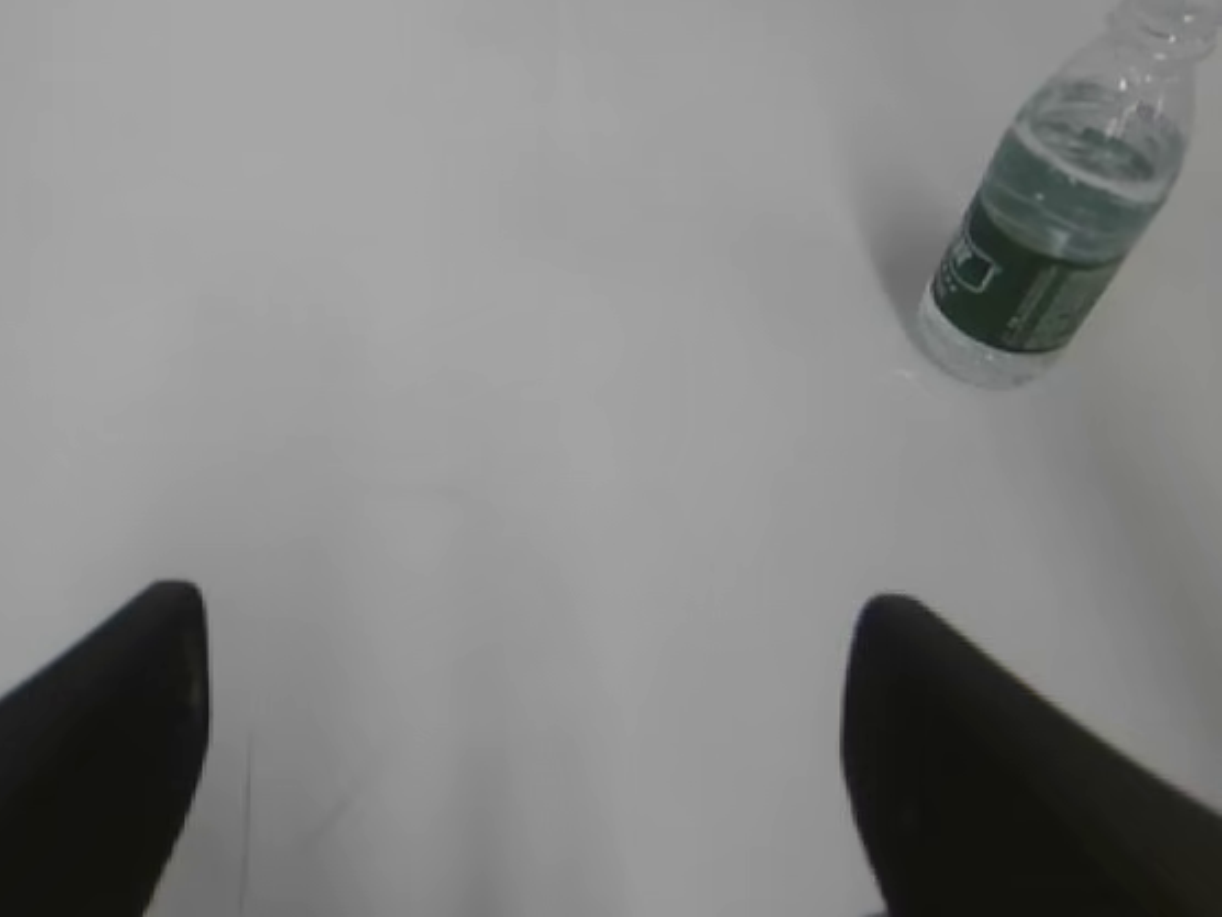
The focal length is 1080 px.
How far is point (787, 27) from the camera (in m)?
0.607
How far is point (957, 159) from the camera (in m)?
0.532
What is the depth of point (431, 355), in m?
0.442
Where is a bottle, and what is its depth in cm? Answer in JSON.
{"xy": [1082, 170], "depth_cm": 36.4}
